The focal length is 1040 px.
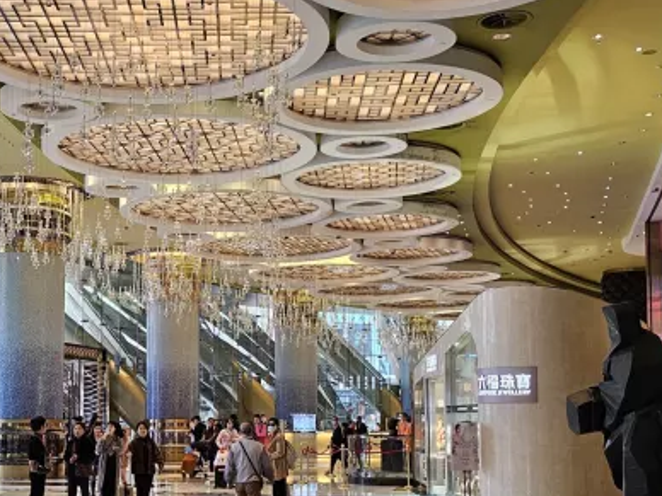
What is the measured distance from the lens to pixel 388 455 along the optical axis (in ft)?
70.3

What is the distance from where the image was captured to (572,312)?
1283 cm

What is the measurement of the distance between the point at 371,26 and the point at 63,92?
419 centimetres

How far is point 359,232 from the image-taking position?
2349 cm

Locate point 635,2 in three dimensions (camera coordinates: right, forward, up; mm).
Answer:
(3244, 12024, 2629)

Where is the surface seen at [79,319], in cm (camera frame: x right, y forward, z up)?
(-810, 3262, -229)

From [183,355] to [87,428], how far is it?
17367 millimetres

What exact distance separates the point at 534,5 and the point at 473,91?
107 inches

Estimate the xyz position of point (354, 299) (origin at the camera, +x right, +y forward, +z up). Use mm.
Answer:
(792, 38650, -1918)

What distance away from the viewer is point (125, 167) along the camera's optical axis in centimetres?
1733

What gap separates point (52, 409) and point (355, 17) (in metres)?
12.0

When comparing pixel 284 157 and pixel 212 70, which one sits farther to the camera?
pixel 284 157

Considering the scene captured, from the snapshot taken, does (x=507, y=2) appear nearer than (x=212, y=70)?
Yes

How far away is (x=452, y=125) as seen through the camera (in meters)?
15.6

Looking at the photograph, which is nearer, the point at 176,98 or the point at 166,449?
the point at 176,98

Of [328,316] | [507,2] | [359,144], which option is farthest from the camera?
[328,316]

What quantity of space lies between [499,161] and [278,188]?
402 centimetres

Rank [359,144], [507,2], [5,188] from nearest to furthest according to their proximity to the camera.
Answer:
[507,2]
[359,144]
[5,188]

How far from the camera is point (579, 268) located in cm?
3087

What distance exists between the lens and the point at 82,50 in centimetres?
1202

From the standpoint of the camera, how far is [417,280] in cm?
3270

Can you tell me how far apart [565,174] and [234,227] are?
7.29 metres

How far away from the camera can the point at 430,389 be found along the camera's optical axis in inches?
676
